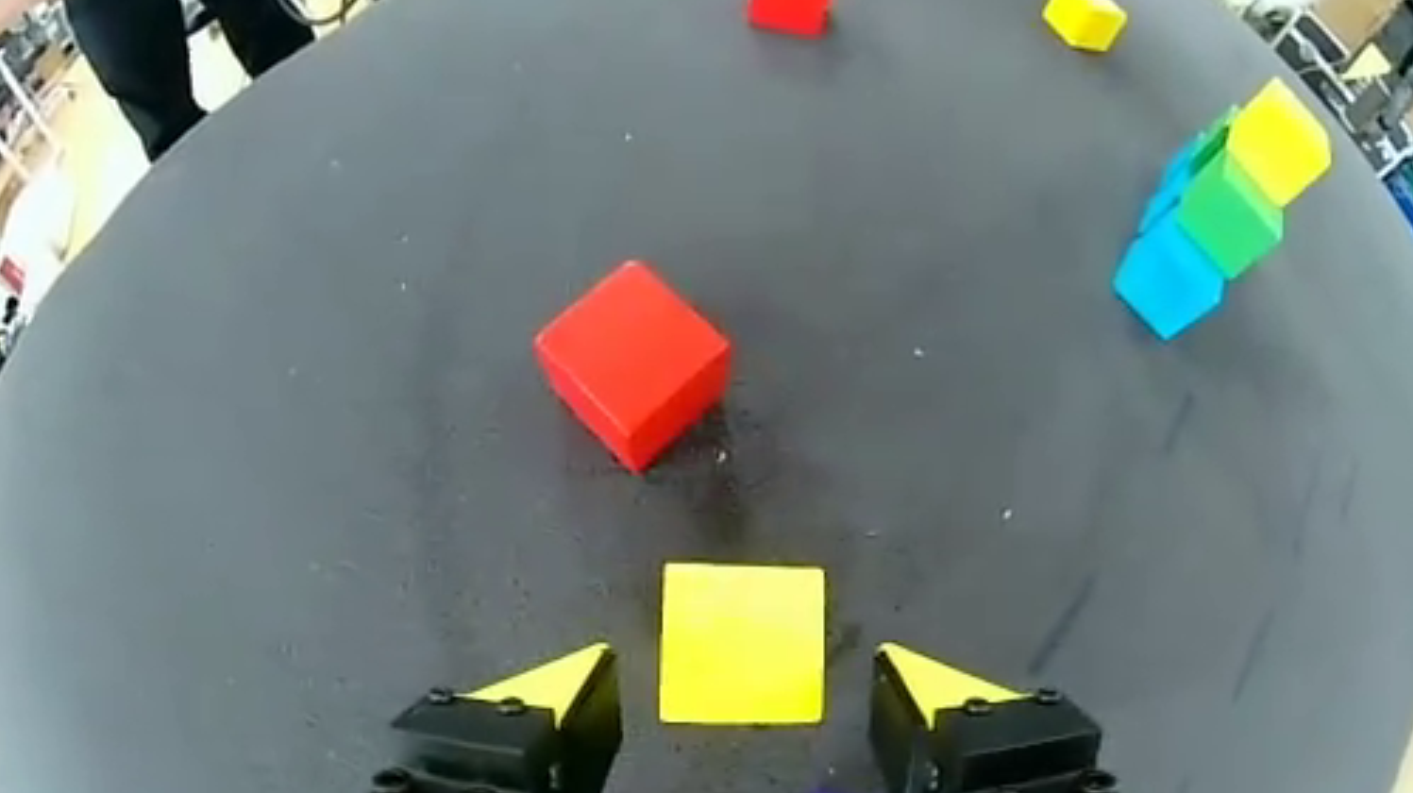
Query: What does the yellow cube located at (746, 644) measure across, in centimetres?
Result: 3 centimetres
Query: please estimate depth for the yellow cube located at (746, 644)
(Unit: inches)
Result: 4 inches
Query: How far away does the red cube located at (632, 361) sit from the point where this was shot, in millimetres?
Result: 118 millimetres
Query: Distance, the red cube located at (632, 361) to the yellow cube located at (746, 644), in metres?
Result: 0.06 metres
